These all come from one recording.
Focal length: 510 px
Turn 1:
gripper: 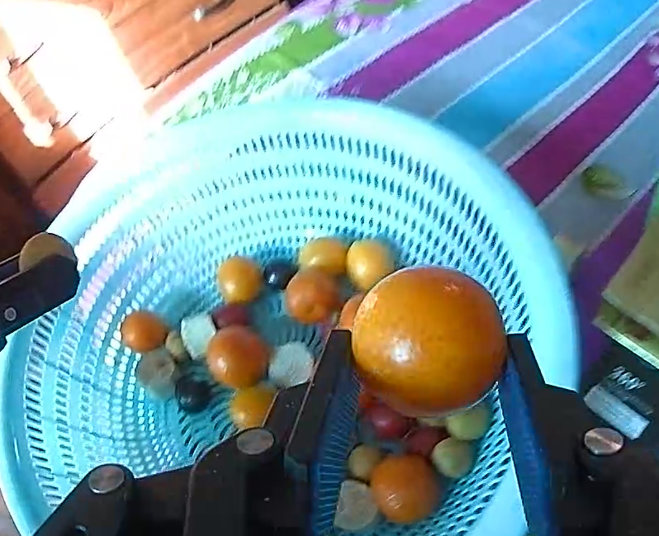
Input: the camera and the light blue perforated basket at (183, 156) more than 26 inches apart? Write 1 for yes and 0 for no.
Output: 0
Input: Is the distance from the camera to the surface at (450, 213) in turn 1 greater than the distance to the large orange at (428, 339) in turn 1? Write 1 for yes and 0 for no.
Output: 1
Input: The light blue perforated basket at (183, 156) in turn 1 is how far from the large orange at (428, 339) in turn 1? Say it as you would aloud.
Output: twelve inches
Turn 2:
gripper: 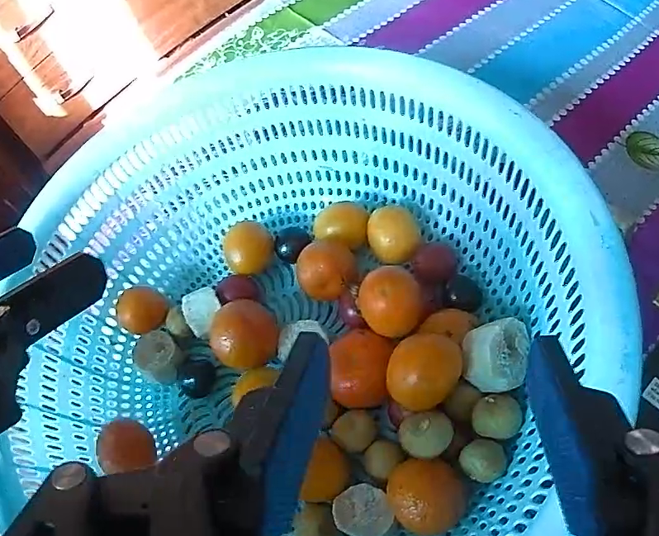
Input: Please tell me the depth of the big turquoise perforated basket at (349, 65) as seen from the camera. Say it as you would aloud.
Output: eleven inches
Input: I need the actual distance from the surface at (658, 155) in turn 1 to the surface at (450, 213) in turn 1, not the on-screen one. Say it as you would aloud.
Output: nine inches
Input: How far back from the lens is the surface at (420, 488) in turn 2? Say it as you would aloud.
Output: nine inches
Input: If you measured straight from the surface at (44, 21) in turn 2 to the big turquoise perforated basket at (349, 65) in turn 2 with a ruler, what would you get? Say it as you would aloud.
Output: thirty-five inches
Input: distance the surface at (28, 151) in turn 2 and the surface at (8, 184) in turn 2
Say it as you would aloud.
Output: four inches
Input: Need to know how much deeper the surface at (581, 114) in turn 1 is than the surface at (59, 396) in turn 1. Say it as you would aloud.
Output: four inches
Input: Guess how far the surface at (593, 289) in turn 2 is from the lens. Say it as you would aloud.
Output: seven inches
